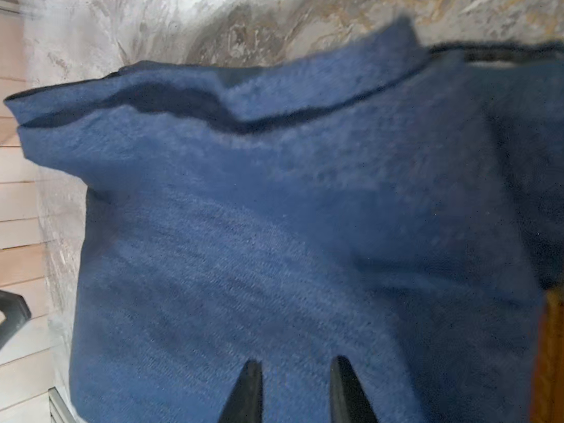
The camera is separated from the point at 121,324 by 22.1 centimeters.
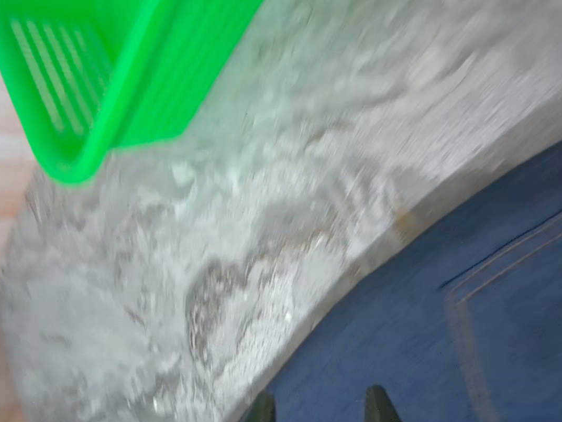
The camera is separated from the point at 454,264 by 17.7 centimeters.
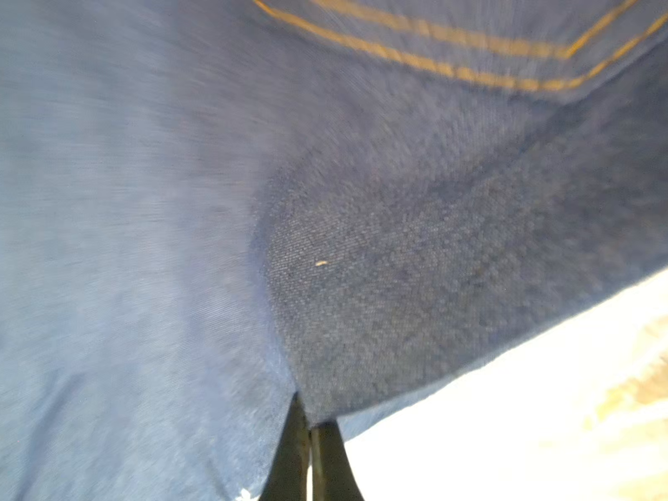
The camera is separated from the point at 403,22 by 8.0 centimeters.
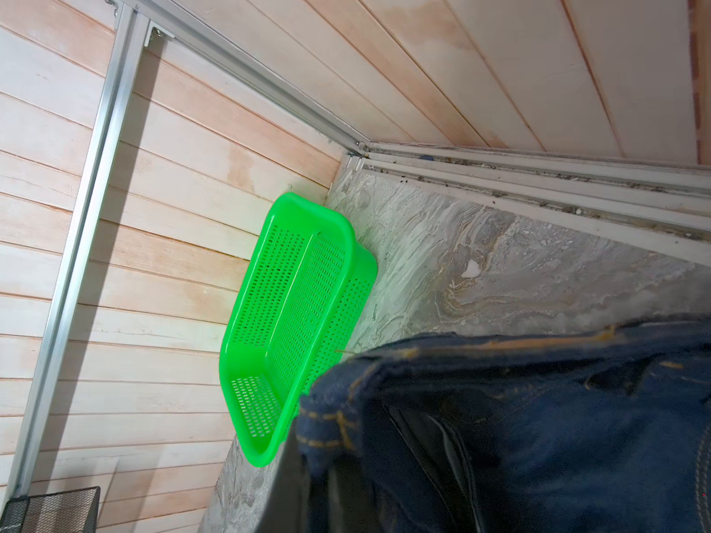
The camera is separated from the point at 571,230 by 31.0 centimeters.
